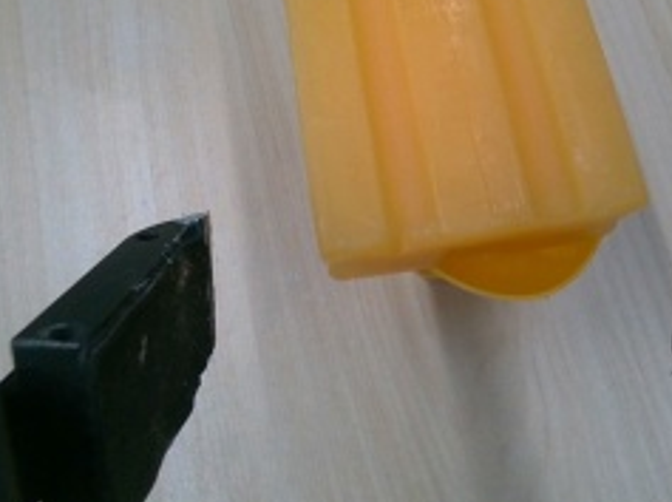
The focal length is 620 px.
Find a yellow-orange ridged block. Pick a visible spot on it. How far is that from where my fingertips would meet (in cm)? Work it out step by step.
Where the fingertips would meet: pixel (433, 239), depth ≈ 11.2 cm
Yellow-orange ridged block: pixel (474, 168), depth ≈ 13.2 cm
Forward = object depth - fingertip depth = 13.2 - 11.2 = 2.0 cm
Right of the fingertips ≈ 1.1 cm
Down from the fingertips ≈ -1.4 cm
Total distance = √(forward² + right² + down²) = √(2.0² + 1.1² + (-1.4)²) = 2.7 cm
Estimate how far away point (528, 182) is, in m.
0.132
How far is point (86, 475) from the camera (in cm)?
6.6
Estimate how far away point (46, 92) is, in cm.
23.8
